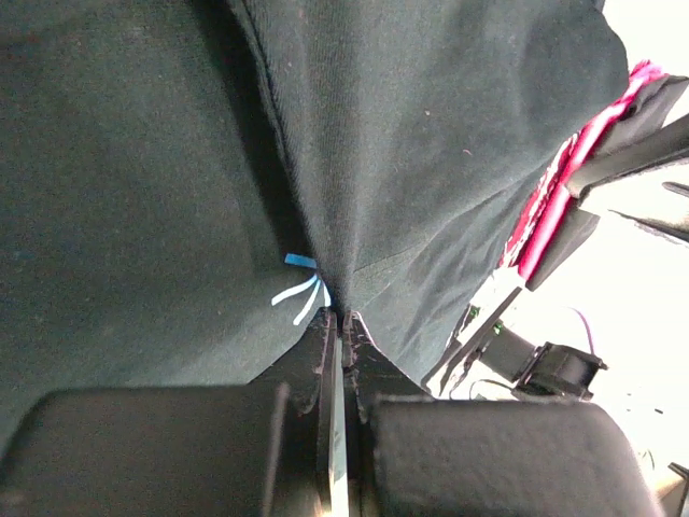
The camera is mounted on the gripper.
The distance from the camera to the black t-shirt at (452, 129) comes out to 17.0 cm.
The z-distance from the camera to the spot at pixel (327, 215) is 13.5 cm.
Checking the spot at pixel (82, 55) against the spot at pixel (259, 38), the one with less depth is the spot at pixel (82, 55).
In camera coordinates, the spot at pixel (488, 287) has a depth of 46.7 cm.
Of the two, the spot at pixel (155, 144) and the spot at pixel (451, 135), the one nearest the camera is the spot at pixel (155, 144).
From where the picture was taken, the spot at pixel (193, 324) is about 12.5 cm away.
